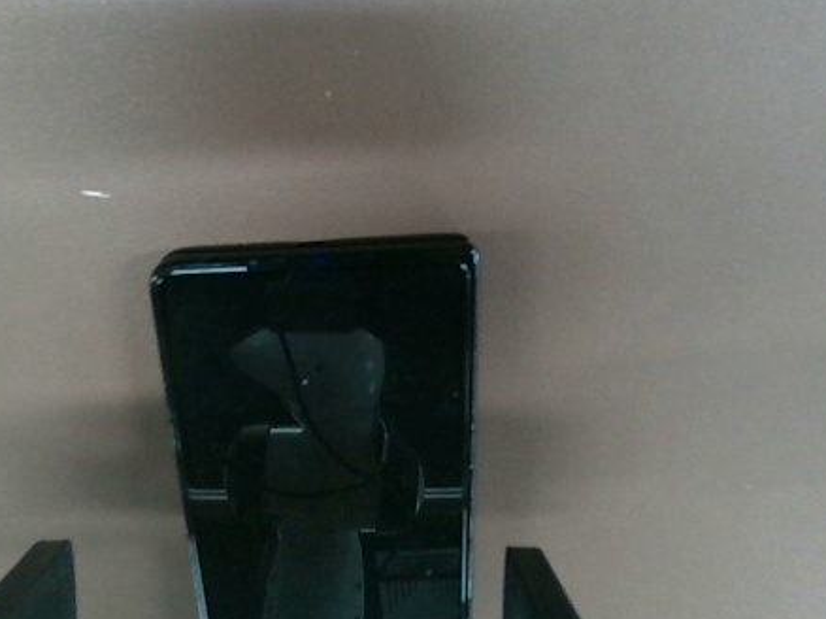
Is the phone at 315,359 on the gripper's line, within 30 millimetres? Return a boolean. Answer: False
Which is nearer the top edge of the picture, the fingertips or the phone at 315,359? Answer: The phone at 315,359
